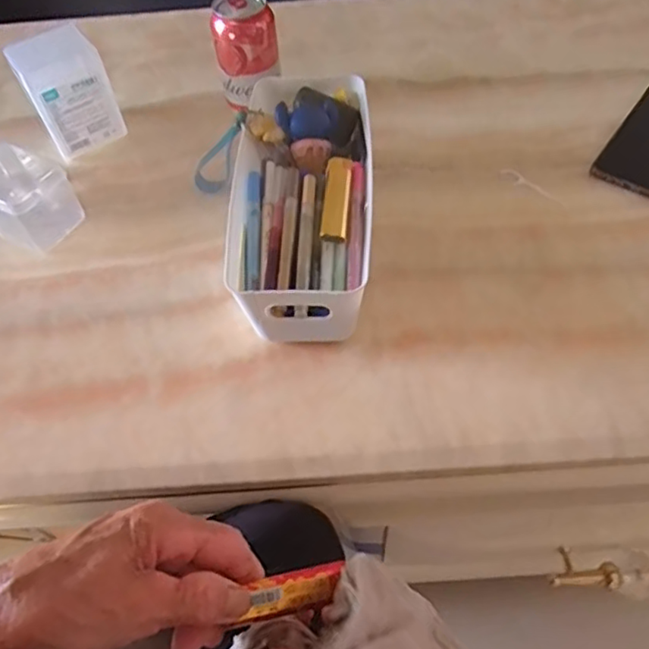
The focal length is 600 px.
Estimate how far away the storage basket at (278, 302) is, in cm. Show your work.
Endpoints: (298, 78), (298, 342)
Physical span: about 22.8 cm
Span in the image = 342 - 78 = 264 px
Depth = focal length * physical span / span in the image = 600 * 22.8 / 264 = 51.8 cm
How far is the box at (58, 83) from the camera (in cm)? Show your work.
Endpoints: (40, 32), (98, 148)
Physical span: about 13.1 cm
Span in the image = sqrt((98 - 40)^2 + (148 - 32)^2) = 130 px
Depth = focal length * physical span / span in the image = 600 * 13.1 / 130 = 60.5 cm
